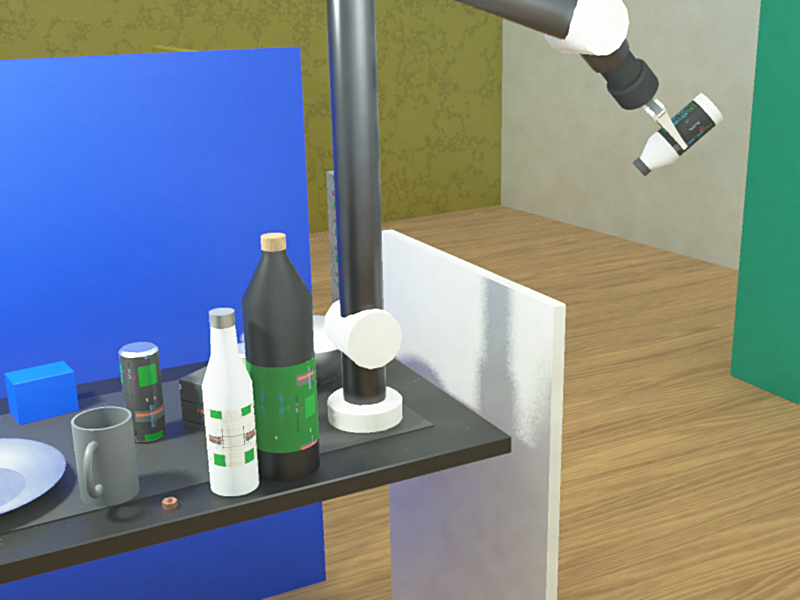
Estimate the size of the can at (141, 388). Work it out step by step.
Physical size ≈ 14.1 cm
Endpoints: (137, 342), (147, 442)
Size in pixels = √((147 − 137)² + (442 − 342)²) = 100 px
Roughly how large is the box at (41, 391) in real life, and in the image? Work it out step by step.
Physical size ≈ 7.6 cm
Endpoints: (36, 367), (47, 417)
Size in pixels = √((47 − 36)² + (417 − 367)²) = 51 px
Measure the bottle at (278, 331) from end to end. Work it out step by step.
Physical size ≈ 31.7 cm
Endpoints: (272, 233), (288, 480)
Size in pixels = √((288 − 272)² + (480 − 233)²) = 248 px
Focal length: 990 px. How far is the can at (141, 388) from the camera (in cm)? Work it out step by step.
Distance = focal length × physical size / size in pixels = 990 × 14.1 / 100 = 139.6 cm
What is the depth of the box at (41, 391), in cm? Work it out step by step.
Distance = focal length × physical size / size in pixels = 990 × 7.6 / 51 = 147.5 cm
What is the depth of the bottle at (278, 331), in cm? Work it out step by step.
Distance = focal length × physical size / size in pixels = 990 × 31.7 / 248 = 126.5 cm
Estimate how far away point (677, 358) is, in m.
3.531
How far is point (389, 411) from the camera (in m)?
1.401
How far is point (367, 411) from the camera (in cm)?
138.9
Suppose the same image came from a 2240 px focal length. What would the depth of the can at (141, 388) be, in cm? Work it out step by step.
Distance = focal length × physical size / size in pixels = 2240 × 14.1 / 100 = 315.8 cm
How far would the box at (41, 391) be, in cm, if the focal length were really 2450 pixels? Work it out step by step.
Distance = focal length × physical size / size in pixels = 2450 × 7.6 / 51 = 365.1 cm
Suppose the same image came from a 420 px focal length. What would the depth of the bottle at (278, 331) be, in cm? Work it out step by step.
Distance = focal length × physical size / size in pixels = 420 × 31.7 / 248 = 53.7 cm
